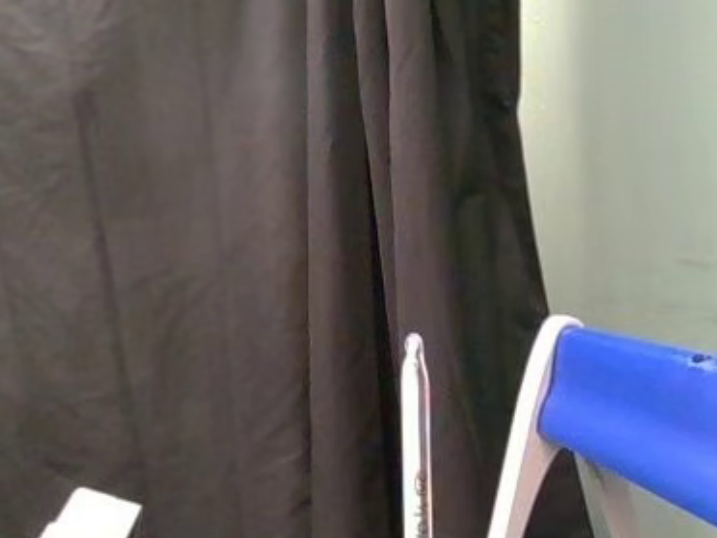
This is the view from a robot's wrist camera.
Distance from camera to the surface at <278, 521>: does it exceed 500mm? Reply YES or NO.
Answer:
YES
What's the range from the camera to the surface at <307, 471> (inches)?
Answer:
42.5in
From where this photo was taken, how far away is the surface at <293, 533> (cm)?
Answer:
108.0cm
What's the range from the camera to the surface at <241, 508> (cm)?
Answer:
113.7cm
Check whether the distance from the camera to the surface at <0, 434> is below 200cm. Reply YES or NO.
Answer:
YES
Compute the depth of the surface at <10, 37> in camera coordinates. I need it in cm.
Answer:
121.3cm
